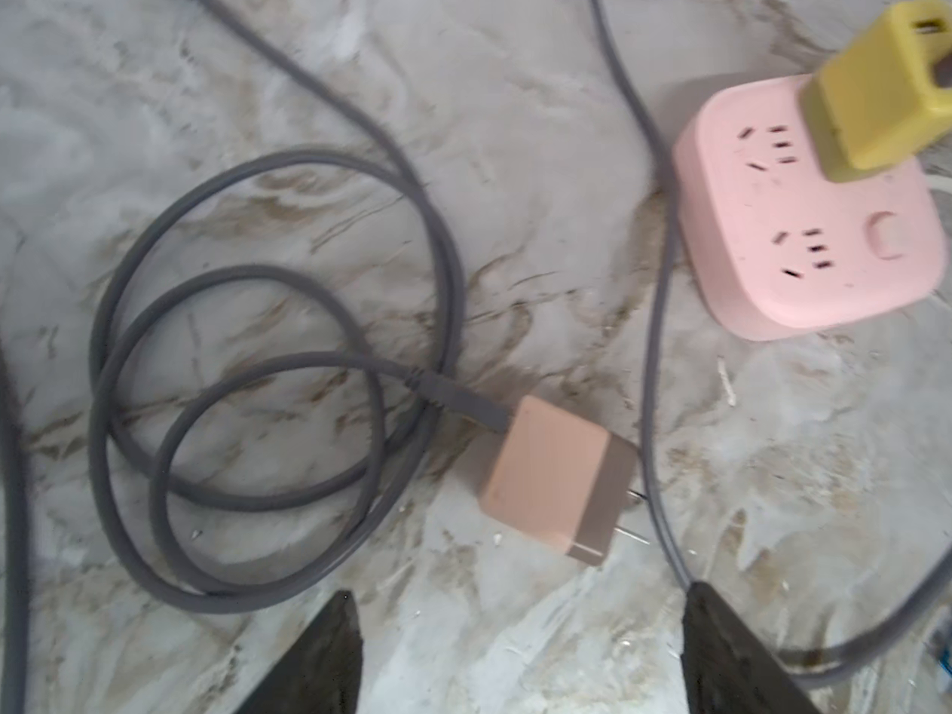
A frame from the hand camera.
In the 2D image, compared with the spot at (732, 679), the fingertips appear higher.
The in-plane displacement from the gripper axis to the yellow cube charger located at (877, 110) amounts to 12.3 cm to the right and 7.1 cm up.
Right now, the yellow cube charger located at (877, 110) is 18.9 cm from the gripper tips.
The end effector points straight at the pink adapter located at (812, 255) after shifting 11.2 cm to the right and 2.3 cm up.
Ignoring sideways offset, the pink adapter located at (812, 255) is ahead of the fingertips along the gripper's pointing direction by 12.2 cm.
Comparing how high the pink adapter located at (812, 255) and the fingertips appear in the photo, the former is higher.
